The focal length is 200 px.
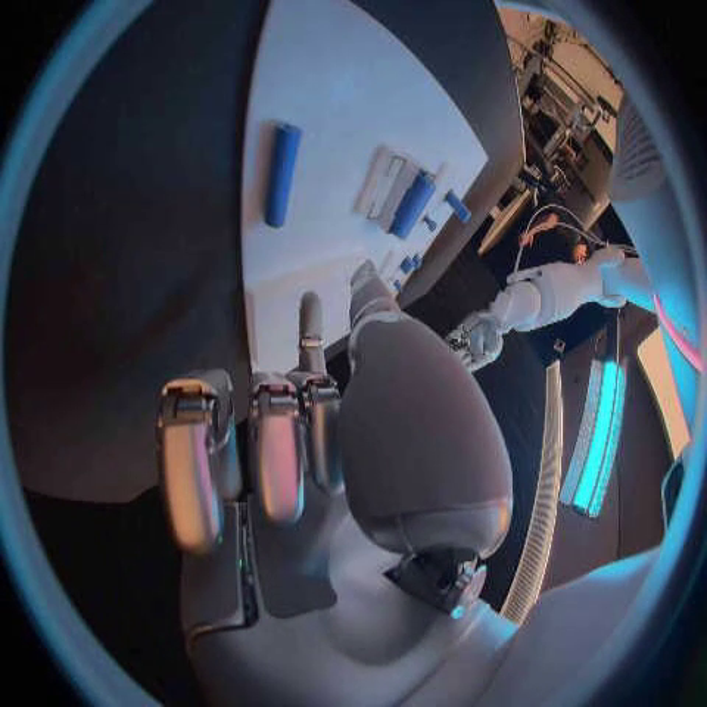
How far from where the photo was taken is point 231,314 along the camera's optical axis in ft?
0.541

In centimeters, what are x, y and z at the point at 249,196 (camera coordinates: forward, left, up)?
(9.8, 6.0, 7.7)

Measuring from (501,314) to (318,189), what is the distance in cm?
40.2

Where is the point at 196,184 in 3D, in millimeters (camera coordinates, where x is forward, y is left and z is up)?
(73, 81, 72)

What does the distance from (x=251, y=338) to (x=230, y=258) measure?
0.314ft

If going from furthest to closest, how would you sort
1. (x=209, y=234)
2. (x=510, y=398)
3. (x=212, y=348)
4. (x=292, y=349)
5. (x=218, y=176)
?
(x=510, y=398) → (x=292, y=349) → (x=212, y=348) → (x=209, y=234) → (x=218, y=176)

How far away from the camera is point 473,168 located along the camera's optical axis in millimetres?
233

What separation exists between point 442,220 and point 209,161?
1.203ft

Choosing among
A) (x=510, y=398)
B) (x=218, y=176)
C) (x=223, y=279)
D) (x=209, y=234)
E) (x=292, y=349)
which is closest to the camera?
(x=218, y=176)

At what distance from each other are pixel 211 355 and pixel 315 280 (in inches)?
5.15

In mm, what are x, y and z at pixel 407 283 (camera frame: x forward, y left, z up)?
(500, -157, 148)

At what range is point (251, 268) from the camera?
14.0cm

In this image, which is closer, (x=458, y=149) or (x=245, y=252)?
(x=245, y=252)

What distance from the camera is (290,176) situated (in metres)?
0.089

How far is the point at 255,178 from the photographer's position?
0.302ft

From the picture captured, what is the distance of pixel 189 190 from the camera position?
2.83 inches

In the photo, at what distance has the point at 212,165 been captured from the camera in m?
0.072

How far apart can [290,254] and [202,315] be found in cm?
8.7

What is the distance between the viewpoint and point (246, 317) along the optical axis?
0.589ft

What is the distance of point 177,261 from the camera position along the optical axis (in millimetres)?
94

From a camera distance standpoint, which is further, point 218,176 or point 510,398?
point 510,398

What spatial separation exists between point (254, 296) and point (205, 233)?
71 mm

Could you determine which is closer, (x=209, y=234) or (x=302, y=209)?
(x=209, y=234)
